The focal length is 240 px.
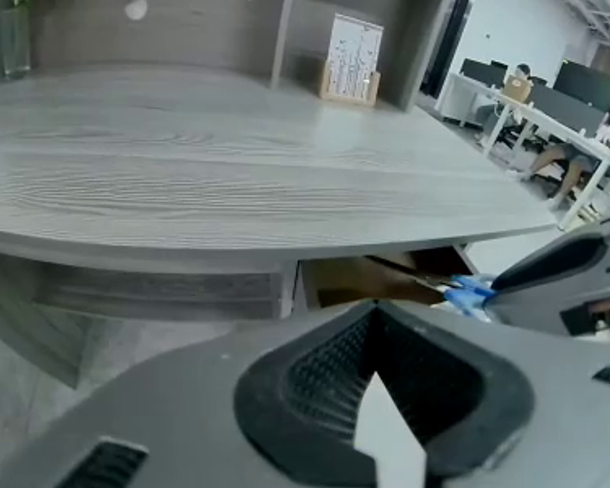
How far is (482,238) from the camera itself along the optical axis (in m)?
0.17

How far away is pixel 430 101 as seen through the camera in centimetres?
265.8

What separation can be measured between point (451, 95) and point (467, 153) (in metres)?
3.31

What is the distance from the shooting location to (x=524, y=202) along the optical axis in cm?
21.1

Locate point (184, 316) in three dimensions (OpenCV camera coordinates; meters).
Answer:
(-0.270, 0.167, 0.562)

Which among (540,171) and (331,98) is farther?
(540,171)

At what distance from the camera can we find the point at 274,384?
2.49 inches

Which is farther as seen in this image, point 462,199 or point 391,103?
point 391,103

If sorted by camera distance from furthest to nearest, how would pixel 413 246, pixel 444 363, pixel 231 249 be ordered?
pixel 413 246, pixel 231 249, pixel 444 363

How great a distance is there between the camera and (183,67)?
1.267ft

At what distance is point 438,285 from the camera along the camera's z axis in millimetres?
183

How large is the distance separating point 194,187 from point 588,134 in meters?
2.46

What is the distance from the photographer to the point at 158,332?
0.54 metres

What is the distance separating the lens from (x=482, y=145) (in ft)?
7.88

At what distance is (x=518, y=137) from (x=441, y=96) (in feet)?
3.97

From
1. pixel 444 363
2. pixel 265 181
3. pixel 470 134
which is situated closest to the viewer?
pixel 444 363

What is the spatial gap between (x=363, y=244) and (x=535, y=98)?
2652 mm

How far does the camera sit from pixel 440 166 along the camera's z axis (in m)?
0.24

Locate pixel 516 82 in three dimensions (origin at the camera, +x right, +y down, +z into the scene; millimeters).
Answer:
(2017, -1505, 1452)

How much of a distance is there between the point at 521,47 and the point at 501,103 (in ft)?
5.38

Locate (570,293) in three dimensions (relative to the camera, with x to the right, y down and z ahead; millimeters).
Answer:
(136, 37, 87)

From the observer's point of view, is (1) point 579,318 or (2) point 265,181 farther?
(2) point 265,181

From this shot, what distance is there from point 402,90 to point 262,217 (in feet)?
1.39
